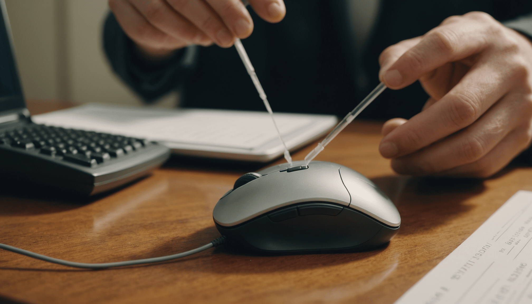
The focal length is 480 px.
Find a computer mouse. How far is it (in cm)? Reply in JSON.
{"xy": [305, 210], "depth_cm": 25.2}
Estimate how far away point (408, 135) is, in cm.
33.5
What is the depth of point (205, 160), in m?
0.41
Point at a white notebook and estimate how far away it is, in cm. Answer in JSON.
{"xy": [198, 129], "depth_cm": 46.2}
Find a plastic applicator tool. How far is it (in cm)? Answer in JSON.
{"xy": [260, 92], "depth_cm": 34.4}
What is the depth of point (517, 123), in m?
0.36
